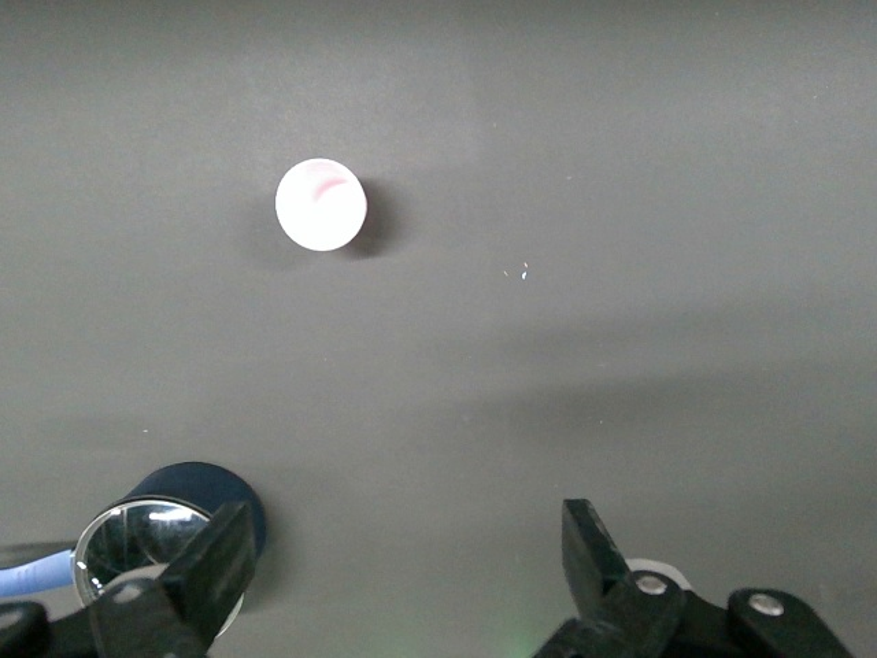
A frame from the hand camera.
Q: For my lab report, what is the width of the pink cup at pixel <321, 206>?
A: About 3.1 inches, judging by the image.
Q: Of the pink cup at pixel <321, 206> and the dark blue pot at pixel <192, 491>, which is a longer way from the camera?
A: The dark blue pot is further away.
